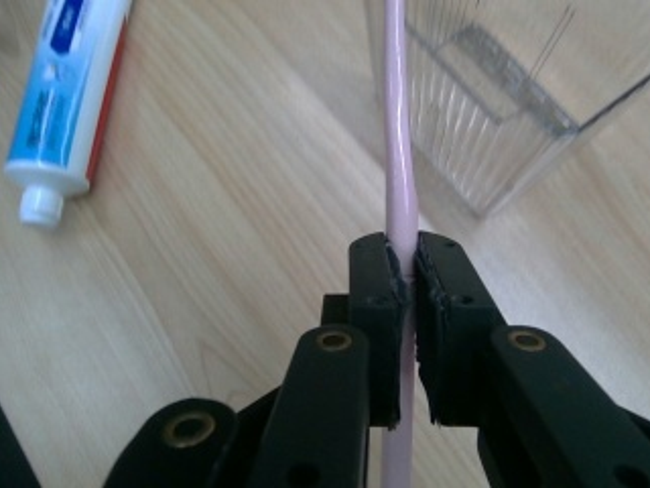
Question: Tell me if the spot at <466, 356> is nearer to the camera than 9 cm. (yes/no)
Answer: Yes.

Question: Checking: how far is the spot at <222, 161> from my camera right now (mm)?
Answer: 255 mm from the camera.

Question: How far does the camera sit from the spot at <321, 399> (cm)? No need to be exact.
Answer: The spot at <321, 399> sits about 6 cm away.

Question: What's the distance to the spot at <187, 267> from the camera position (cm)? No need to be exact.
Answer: 24 cm.

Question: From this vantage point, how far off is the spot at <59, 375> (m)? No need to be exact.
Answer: The depth is 0.24 m.

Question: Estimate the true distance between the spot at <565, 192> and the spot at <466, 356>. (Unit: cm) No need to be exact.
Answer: My estimate is 19 cm.

